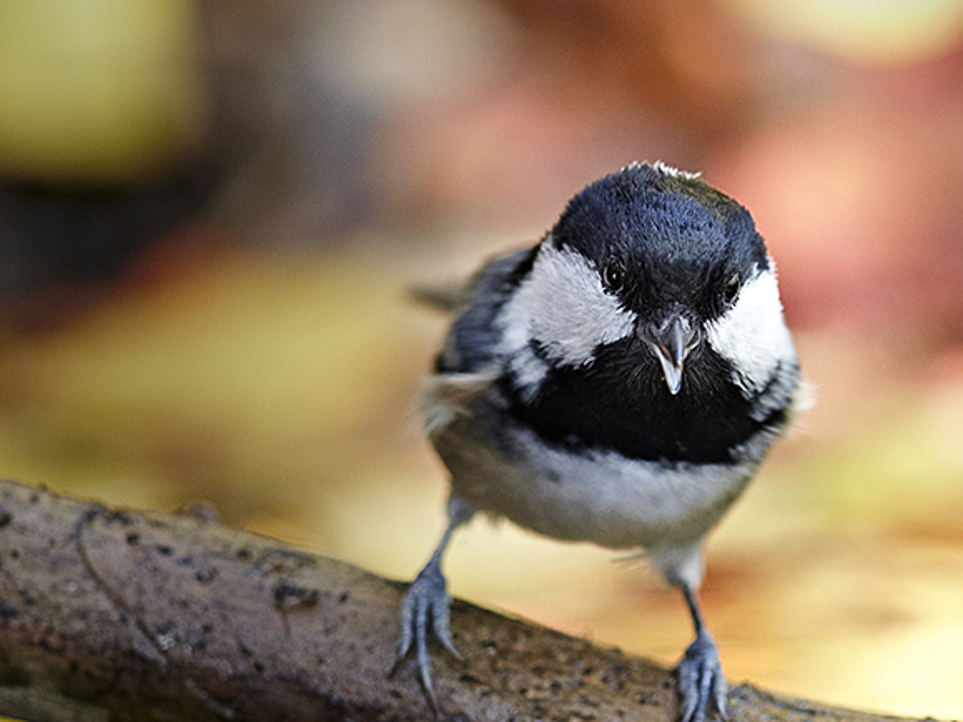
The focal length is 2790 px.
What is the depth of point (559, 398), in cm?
35.0
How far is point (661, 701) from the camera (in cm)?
36.3
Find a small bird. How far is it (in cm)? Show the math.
Position in the image: (611, 393)
Edge pixels: (429, 692), (681, 170)
Size in pixels = √((681 - 429)² + (692 - 170)²) = 580 px
Actual size ≈ 7.3 cm
Depth = focal length × actual size / size in pixels = 2790 × 7.3 / 580 = 35.1 cm
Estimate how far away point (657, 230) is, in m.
0.33
